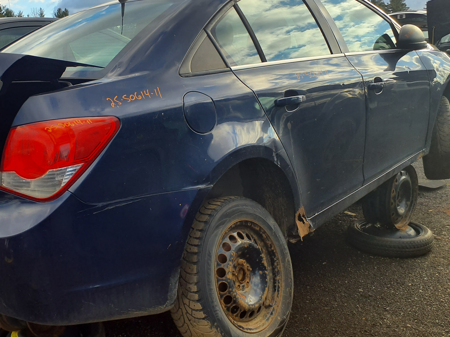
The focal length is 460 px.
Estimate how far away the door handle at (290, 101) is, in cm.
197.0
